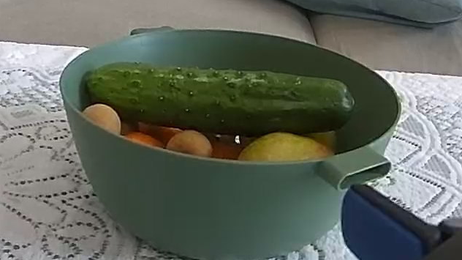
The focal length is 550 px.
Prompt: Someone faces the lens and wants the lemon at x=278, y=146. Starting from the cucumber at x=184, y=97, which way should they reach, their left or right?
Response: Left

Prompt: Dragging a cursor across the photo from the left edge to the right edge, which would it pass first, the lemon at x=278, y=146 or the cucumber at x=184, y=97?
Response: The cucumber

